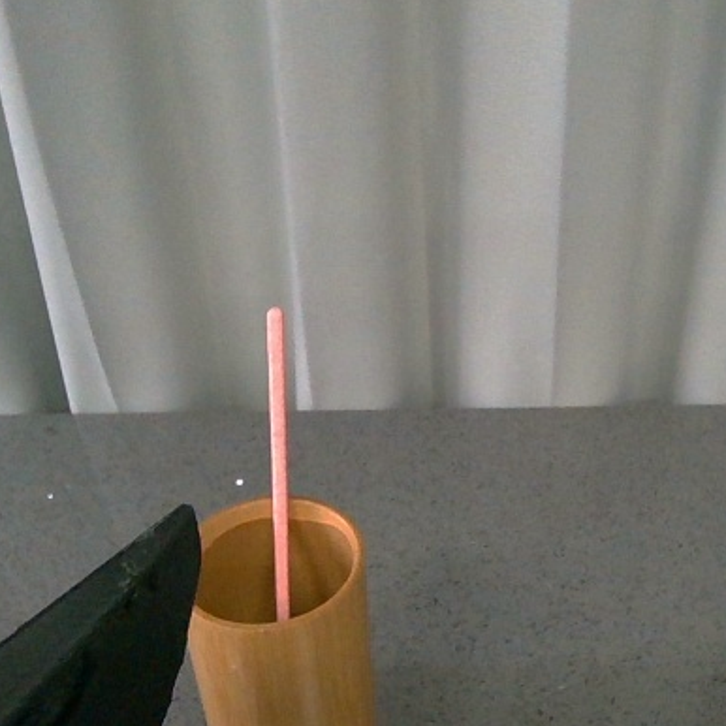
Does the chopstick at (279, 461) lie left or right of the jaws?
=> left
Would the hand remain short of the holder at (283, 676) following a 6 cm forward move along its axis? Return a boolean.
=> True
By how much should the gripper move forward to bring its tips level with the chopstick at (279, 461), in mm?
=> 191
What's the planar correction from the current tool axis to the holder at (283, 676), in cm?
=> left by 7 and down by 19
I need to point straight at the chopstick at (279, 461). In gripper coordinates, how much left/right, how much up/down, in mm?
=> left by 77 and down by 138
